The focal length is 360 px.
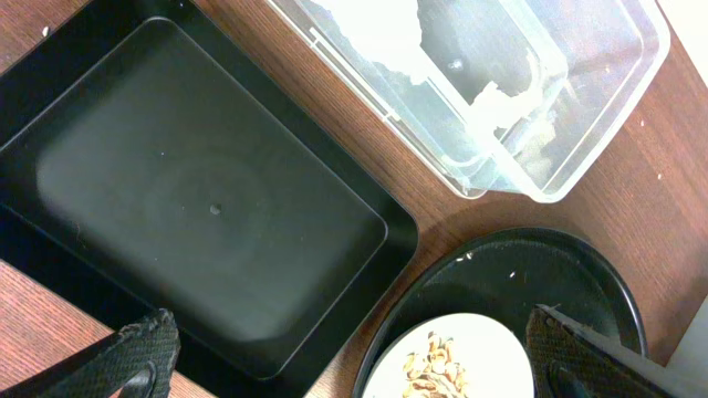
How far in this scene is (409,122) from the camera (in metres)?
0.318

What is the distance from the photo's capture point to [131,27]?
0.819 ft

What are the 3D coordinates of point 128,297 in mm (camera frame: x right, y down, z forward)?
(-162, 70, 255)

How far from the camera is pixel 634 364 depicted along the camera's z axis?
0.063 m

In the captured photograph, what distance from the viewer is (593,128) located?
0.270 m

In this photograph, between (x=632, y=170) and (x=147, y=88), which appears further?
(x=632, y=170)

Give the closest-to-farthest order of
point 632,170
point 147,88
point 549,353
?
point 549,353 → point 147,88 → point 632,170

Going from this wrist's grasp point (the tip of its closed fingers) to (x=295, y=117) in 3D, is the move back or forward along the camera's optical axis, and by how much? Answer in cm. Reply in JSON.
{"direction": "forward", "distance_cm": 17.8}

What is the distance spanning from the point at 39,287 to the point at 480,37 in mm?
414

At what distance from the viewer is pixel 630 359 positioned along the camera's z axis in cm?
6.4

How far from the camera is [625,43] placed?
300 mm

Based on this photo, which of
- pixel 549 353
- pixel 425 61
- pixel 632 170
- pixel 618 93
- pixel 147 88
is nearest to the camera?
pixel 549 353

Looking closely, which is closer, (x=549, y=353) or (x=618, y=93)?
(x=549, y=353)

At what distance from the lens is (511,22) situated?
35.4cm

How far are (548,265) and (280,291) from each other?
281mm

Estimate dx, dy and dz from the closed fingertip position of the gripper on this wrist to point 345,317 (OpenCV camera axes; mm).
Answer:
(-6, 62, 195)

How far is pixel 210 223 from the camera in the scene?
0.274 meters

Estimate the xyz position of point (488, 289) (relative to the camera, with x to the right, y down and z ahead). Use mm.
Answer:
(133, 89, 357)

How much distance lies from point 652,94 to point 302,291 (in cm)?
47.6

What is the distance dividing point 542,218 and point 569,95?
12.7 centimetres

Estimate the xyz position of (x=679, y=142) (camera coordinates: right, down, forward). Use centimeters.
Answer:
(41.6, -7.4, 45.4)

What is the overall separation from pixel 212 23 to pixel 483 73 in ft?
0.807

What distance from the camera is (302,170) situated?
29.5cm

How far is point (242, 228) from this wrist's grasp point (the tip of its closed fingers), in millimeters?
206

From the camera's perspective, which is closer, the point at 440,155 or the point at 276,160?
the point at 276,160

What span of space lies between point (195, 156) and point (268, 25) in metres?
0.118

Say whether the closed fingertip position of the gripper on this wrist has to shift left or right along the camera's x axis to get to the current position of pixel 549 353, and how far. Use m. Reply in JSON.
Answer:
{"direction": "right", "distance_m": 0.047}
